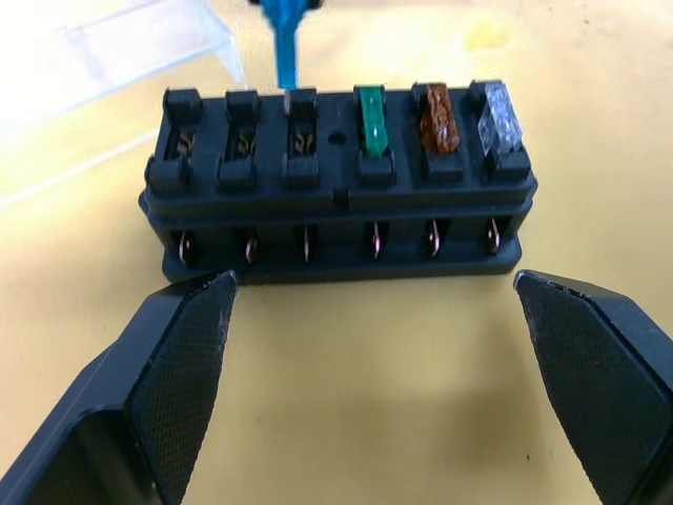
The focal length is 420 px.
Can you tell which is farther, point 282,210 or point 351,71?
point 351,71

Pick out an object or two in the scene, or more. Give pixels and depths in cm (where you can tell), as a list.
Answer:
- black fuse box [337,189]: 9.7 cm
- clear cover [126,54]

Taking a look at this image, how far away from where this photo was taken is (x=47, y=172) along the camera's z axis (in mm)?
138

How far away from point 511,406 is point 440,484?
0.079 feet

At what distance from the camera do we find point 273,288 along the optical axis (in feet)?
0.380

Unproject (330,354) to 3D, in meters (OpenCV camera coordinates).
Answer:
(-0.002, 0.026, 0.106)

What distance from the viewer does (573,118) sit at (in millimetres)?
144

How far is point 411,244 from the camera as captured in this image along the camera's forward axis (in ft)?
0.361

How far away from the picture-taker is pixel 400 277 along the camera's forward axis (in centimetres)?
11.3

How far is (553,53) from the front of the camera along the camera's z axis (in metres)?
0.163

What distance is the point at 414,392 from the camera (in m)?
0.099

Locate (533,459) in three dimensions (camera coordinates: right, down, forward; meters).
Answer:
(0.043, 0.045, 0.089)

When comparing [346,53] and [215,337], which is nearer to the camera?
[215,337]

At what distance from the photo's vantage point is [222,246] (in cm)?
10.8

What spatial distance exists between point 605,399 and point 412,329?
0.047m

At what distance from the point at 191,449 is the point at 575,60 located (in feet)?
0.607

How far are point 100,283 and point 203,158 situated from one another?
4.9cm

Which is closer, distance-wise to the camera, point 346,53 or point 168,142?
point 168,142
